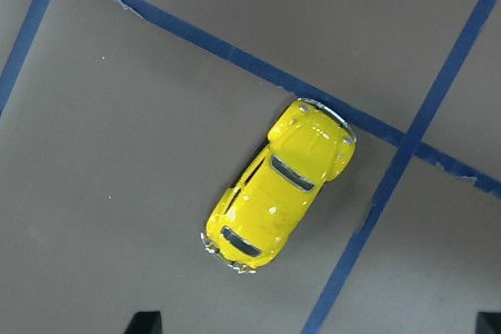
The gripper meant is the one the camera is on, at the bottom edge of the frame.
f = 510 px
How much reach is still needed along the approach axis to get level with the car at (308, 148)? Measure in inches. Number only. 4.3
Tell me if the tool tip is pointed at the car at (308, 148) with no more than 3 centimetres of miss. nope
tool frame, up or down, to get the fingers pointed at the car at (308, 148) up
